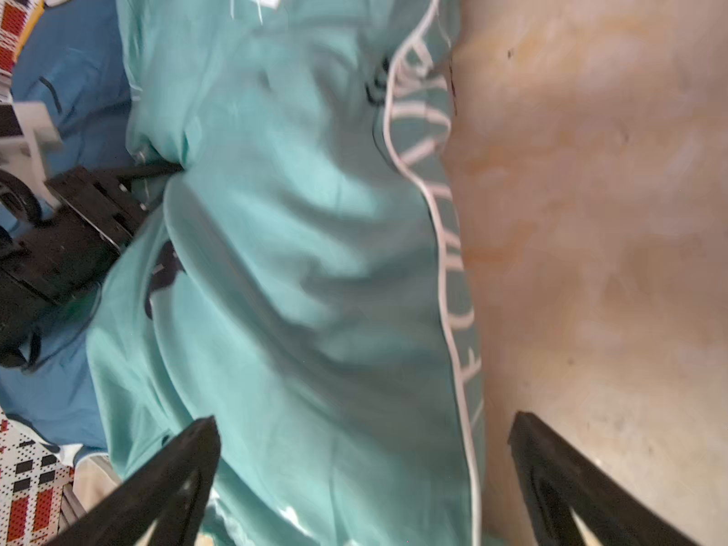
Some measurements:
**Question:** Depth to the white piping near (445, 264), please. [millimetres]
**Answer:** 115

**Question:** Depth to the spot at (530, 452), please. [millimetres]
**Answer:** 88

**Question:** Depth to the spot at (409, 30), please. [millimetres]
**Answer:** 133

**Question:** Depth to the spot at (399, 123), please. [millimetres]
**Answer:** 128

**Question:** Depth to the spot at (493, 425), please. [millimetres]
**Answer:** 166

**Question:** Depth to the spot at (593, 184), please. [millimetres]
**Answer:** 150

